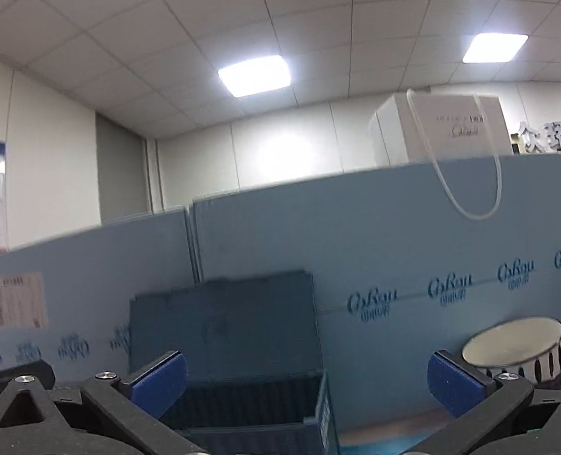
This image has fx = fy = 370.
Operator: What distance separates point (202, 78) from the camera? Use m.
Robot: 3.217 m
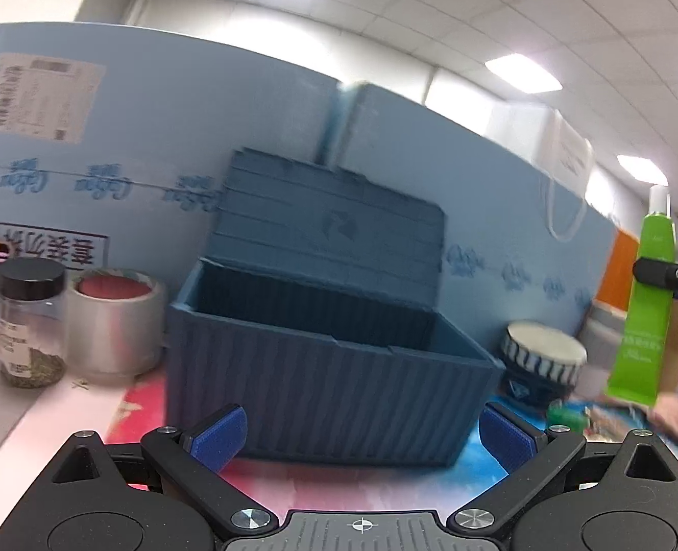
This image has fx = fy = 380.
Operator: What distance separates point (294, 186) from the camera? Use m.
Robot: 0.318 m
